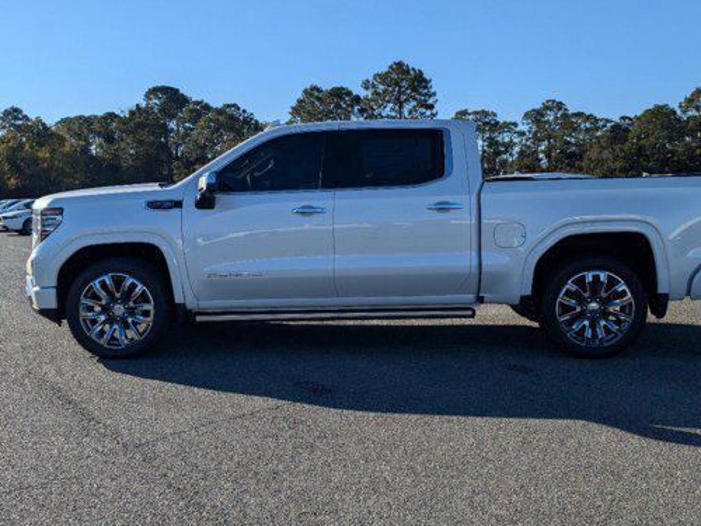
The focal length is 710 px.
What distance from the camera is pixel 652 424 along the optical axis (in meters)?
4.44

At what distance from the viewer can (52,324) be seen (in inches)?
318

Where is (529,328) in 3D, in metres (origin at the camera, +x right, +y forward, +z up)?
(1.90, 7.49, -0.70)

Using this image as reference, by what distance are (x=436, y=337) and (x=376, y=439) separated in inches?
117

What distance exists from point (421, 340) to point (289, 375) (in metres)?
1.72

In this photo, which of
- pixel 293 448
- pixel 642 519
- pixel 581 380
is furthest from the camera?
pixel 581 380

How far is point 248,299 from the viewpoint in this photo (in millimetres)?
6190

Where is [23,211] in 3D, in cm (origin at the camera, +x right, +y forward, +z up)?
(-1387, 3000, 220)

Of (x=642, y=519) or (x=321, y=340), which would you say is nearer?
(x=642, y=519)

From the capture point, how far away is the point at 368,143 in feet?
20.6

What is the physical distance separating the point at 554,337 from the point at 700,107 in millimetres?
70427

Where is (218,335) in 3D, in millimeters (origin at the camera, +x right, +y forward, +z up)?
(-1373, 7354, -755)

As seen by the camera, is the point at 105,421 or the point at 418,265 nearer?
the point at 105,421

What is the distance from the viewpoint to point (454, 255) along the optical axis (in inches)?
238

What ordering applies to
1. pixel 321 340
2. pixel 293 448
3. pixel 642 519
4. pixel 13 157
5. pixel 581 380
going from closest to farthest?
pixel 642 519 → pixel 293 448 → pixel 581 380 → pixel 321 340 → pixel 13 157

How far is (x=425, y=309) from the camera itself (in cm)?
613

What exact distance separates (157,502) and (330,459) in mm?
965

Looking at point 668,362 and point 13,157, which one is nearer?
point 668,362

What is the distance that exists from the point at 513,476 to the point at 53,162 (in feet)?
237

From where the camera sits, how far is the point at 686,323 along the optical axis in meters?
7.75

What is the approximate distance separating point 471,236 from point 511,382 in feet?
4.33

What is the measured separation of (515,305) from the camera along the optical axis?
6.49m

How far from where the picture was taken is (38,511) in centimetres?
337
